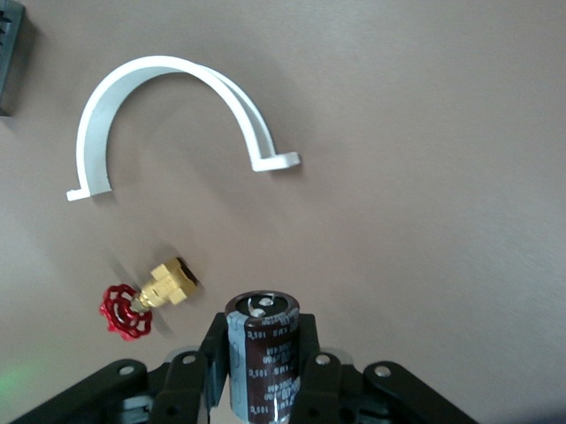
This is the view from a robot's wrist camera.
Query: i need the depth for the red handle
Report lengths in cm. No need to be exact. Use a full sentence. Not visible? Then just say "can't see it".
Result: In camera coordinates, the red handle has a depth of 29 cm.
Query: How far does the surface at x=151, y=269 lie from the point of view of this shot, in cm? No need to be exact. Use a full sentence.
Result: The surface at x=151, y=269 lies at roughly 31 cm from the camera.
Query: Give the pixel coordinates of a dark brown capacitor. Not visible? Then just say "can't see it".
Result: x=262, y=339
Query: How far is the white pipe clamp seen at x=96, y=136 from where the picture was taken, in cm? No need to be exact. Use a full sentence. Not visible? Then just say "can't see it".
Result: In this image, the depth of the white pipe clamp seen at x=96, y=136 is roughly 28 cm.
